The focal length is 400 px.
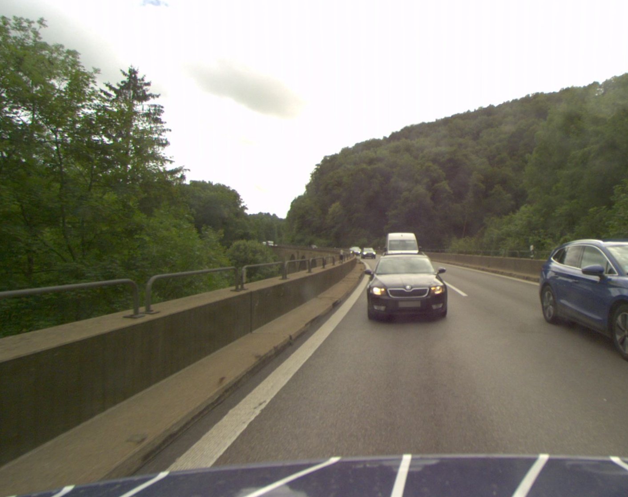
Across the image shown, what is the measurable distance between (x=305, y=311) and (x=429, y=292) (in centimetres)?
313

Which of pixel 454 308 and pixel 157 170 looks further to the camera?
pixel 157 170

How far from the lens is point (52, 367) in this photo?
3.60m

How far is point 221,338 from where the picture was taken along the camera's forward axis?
6195 millimetres

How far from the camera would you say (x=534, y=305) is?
7.76 metres

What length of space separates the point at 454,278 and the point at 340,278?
6.18 meters

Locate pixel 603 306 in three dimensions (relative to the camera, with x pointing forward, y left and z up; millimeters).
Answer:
(5434, -4482, -906)

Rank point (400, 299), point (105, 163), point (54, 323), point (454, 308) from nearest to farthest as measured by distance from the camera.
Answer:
point (400, 299), point (454, 308), point (54, 323), point (105, 163)

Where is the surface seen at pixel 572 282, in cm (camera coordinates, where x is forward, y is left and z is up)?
(614, -443, -59)

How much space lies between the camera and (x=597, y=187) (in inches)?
945

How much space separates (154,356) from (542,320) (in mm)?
7392

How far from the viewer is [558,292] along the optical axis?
6328 millimetres

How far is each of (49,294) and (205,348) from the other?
10.4 m

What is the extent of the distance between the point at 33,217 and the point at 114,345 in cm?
1329

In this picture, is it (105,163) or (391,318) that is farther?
(105,163)

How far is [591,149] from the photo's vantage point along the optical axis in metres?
24.5

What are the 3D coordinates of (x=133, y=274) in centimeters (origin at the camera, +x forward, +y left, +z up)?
(1653, 615, -97)

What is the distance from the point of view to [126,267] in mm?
14700

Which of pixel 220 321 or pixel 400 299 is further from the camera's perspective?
pixel 400 299

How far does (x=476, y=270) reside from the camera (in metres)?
24.5

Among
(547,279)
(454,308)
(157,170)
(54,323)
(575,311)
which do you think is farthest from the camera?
(157,170)

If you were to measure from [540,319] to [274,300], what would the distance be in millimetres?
5721

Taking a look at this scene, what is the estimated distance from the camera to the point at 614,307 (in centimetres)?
538
